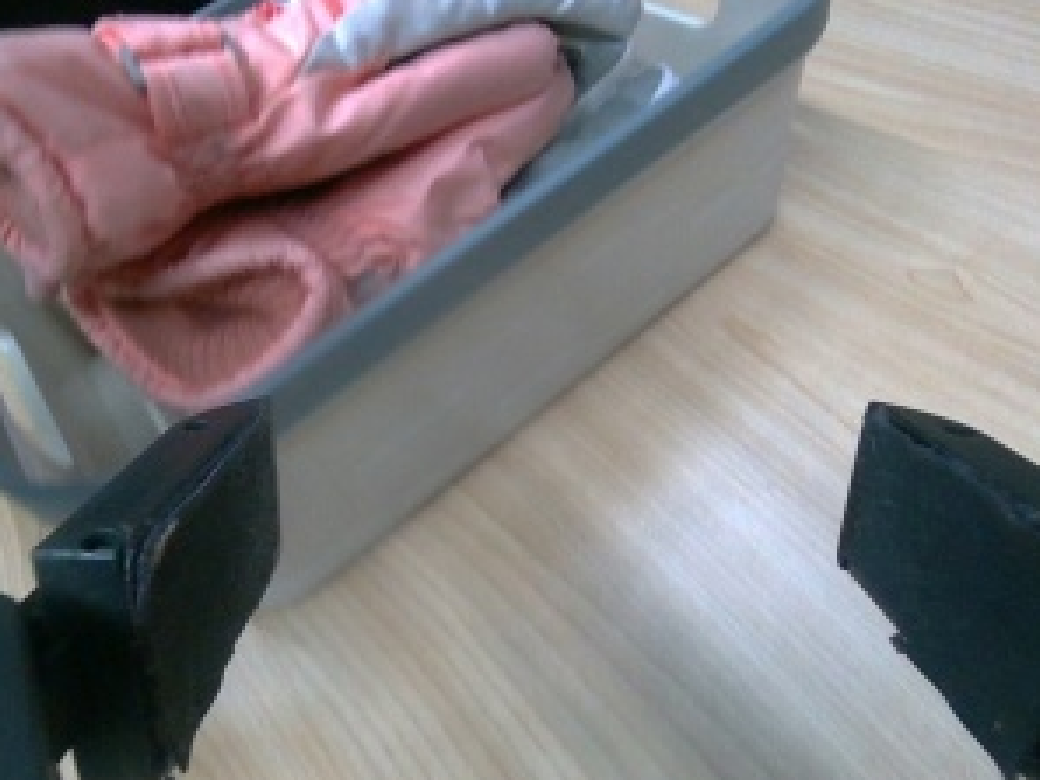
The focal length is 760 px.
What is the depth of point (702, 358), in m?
0.252
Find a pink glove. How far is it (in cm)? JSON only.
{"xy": [204, 313], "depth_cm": 19.2}
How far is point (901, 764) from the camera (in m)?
0.173
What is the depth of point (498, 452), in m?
0.248
